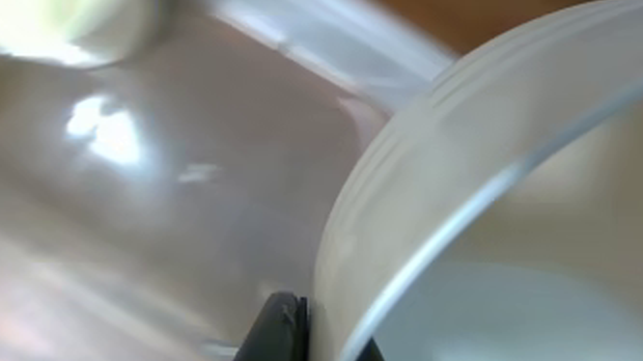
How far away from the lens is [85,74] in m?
0.32

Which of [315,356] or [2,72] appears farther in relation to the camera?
[2,72]

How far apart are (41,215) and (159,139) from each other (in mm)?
72

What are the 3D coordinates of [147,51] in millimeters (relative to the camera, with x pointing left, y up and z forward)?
(91, 68, 320)

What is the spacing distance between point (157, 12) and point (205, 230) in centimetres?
11.6

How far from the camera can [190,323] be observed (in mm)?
324

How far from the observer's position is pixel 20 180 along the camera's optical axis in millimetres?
320

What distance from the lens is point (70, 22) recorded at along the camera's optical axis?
0.23 m

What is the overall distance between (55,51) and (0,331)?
0.534 feet

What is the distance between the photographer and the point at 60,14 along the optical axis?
0.23 m

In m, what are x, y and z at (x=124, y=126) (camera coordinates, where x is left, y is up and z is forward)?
(0.102, 0.028, 0.321)

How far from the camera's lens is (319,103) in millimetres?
323

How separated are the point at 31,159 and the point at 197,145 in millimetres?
87

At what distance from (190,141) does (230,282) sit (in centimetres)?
7.5

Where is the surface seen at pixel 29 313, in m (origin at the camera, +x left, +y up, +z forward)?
(0.148, -0.067, 0.322)

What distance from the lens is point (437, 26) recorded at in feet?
1.06

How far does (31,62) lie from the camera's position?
319 millimetres

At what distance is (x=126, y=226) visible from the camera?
1.057ft

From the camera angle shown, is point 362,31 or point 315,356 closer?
point 315,356

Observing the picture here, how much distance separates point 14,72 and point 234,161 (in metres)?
0.12
